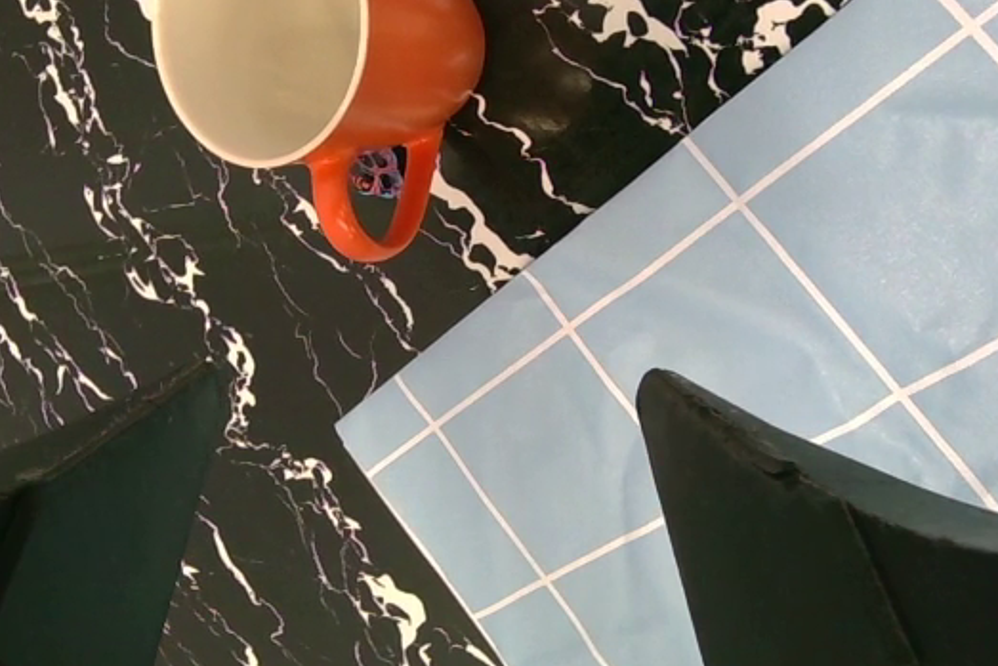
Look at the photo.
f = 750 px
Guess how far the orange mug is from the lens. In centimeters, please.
29.1 cm
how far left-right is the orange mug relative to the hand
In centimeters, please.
4.6 cm to the left
